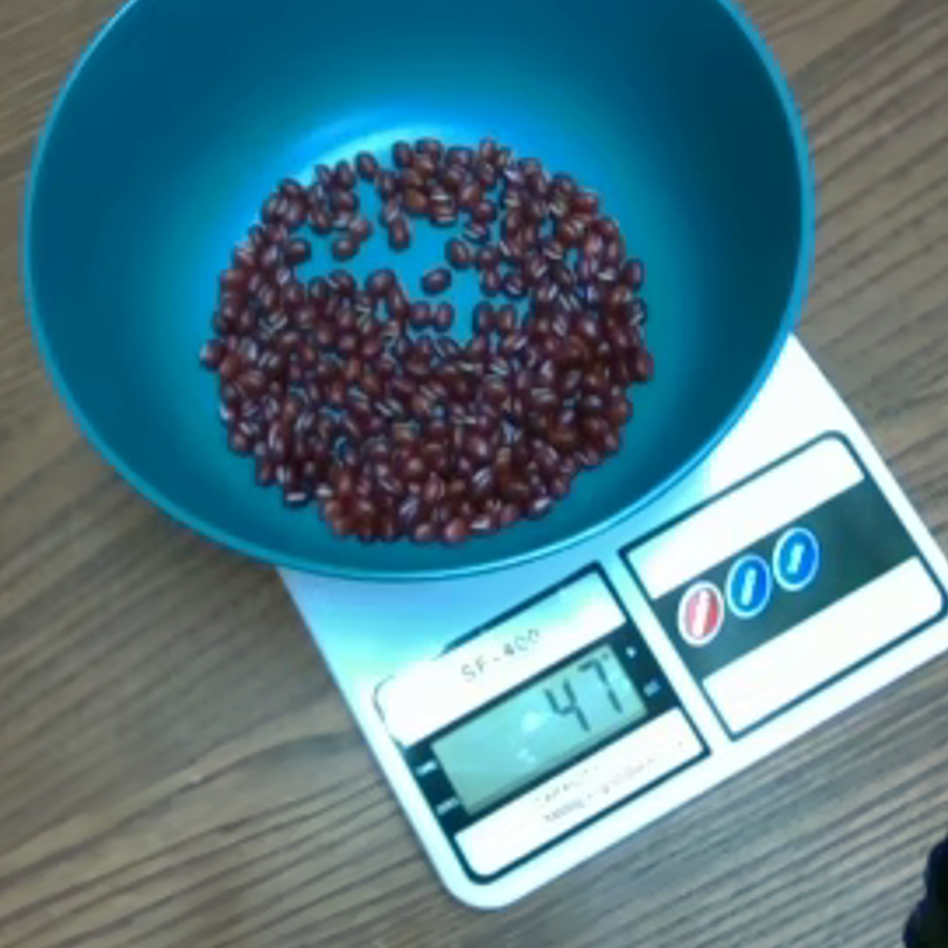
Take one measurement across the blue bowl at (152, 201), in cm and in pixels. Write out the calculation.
Actual size ≈ 16.4 cm
Edges: (26, 229), (809, 229)
Size in the image = 809 − 26 = 783 px
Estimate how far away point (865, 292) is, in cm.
33.3
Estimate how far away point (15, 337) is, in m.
0.35
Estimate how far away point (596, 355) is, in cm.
28.7
